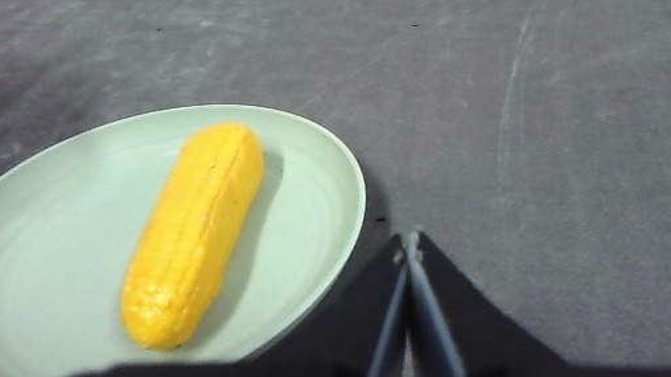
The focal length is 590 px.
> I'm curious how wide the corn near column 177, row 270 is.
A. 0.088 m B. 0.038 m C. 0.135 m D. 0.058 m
B
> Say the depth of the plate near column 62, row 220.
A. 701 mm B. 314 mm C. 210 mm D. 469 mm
B
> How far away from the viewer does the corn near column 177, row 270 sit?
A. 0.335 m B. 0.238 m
B
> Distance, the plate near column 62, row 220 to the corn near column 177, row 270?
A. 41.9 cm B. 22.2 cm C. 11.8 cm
C
